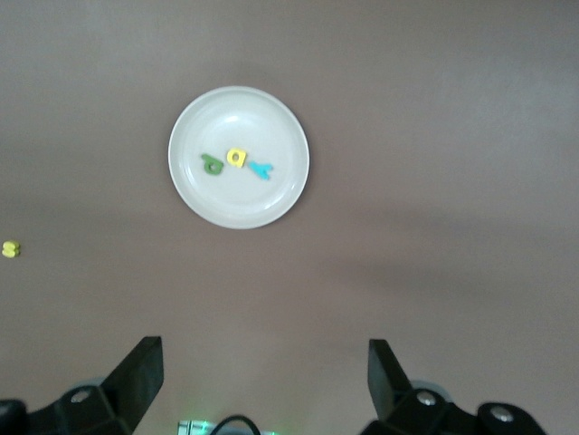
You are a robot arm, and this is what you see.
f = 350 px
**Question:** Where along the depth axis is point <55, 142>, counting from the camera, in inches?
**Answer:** About 20.2 inches from the camera.

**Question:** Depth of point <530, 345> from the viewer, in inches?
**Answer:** It's about 23.3 inches away.

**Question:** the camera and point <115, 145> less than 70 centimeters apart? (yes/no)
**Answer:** Yes.

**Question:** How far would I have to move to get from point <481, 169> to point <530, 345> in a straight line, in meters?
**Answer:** That's roughly 0.325 meters.

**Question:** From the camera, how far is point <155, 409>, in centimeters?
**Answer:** 64.1 centimeters or so.

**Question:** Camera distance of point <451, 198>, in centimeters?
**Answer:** I'd say 52.9 centimeters.

